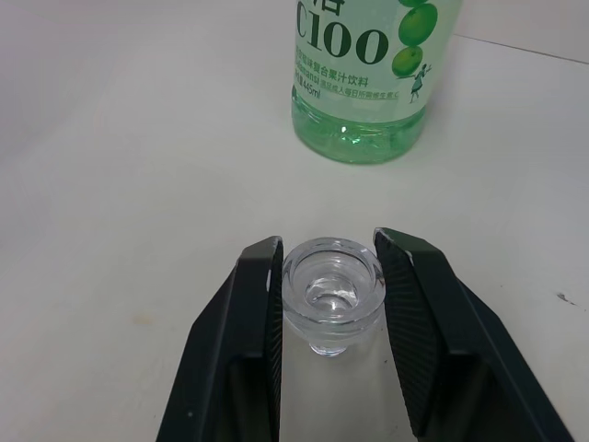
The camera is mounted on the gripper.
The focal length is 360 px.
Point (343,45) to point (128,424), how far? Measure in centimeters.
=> approximately 13.6 cm
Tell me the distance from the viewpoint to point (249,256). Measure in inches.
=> approximately 3.2 in
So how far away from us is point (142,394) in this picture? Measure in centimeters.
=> approximately 10.3 cm
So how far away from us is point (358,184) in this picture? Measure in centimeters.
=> approximately 15.8 cm
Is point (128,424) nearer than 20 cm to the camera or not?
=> yep
